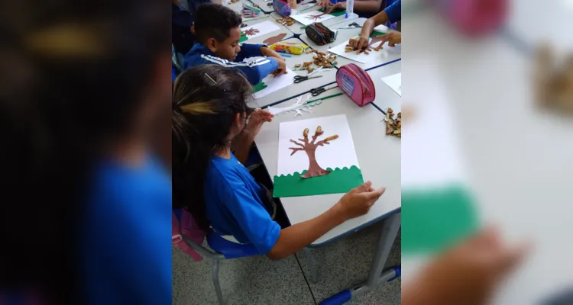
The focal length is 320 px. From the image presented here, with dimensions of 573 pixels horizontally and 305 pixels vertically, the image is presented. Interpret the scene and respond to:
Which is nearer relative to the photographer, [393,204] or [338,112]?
[393,204]

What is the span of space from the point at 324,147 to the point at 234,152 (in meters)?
0.40

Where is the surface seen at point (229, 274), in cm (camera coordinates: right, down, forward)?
(-27, 58, 151)

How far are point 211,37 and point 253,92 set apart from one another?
1.41 ft

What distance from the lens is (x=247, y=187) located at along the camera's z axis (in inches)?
36.8

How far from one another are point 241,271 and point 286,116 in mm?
788

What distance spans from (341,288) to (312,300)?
141 millimetres

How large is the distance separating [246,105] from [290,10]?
1.44 meters

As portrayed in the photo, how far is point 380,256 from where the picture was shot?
118 centimetres

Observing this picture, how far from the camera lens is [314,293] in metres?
1.42

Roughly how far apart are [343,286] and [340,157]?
2.37 ft

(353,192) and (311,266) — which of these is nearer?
(353,192)

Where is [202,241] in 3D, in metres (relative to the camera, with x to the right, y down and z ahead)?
(-0.27, 0.29, 1.03)

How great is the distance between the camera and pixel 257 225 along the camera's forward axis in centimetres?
83

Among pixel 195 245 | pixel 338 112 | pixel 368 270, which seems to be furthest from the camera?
pixel 368 270

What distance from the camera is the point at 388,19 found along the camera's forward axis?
1607mm

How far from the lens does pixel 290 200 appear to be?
2.99ft

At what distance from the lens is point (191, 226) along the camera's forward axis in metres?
0.96

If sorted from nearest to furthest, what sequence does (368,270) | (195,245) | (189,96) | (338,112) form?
1. (189,96)
2. (195,245)
3. (338,112)
4. (368,270)

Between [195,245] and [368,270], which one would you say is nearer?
[195,245]

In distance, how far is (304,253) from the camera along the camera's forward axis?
1.53 m

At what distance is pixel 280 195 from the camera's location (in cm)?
92

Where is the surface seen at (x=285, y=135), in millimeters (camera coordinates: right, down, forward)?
(-4, -62, 1146)
